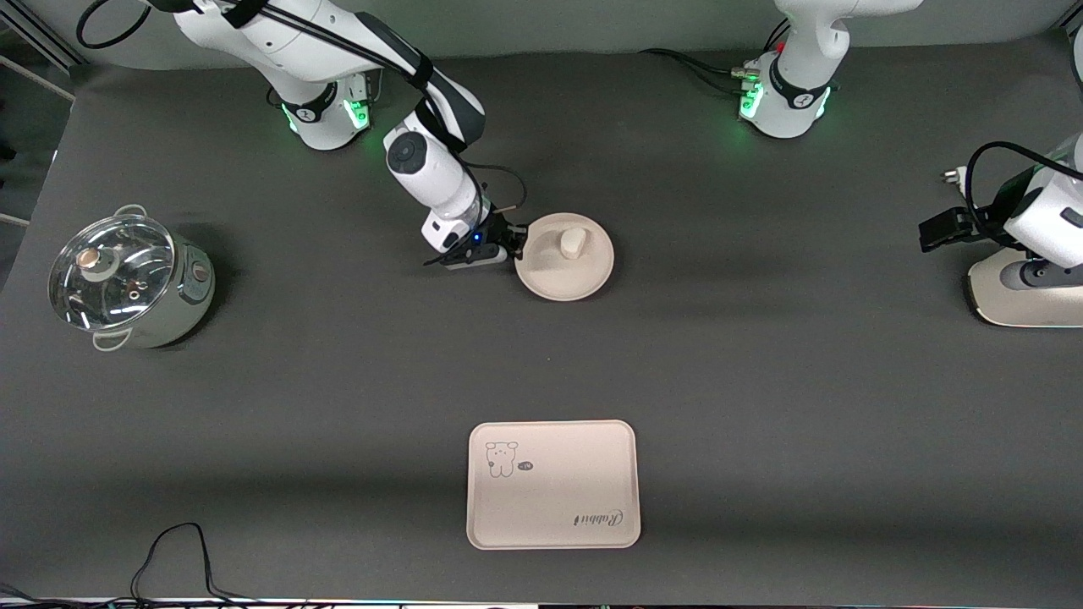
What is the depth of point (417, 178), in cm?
80.3
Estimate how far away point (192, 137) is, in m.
1.299
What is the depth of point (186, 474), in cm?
103.1
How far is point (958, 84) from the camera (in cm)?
126.1
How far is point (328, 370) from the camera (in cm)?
108.6
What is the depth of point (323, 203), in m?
1.219
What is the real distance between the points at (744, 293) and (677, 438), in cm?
32.2
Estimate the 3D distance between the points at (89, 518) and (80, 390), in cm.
25.3
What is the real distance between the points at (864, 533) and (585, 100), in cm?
102.9
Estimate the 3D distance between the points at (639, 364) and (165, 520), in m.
0.918
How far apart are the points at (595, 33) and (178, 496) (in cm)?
129.8
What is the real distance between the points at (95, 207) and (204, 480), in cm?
70.2
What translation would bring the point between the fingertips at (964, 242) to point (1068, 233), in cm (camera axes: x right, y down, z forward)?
-6.6, 1.5, -20.3
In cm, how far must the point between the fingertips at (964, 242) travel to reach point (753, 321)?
42.8
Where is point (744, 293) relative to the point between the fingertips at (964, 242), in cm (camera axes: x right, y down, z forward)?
-12.0, 5.6, 41.9
